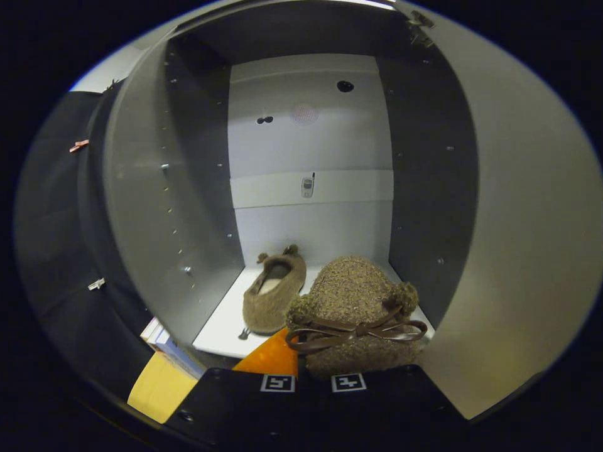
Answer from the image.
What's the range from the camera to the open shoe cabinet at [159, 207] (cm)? 20.5 centimetres
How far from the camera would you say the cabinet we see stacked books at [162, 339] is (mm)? 293 millimetres
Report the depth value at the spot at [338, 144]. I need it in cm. 37.0 centimetres
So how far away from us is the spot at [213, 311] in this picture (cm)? 29.5 centimetres
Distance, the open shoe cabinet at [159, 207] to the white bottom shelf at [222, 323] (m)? 0.211 metres
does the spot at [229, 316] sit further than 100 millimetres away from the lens yes
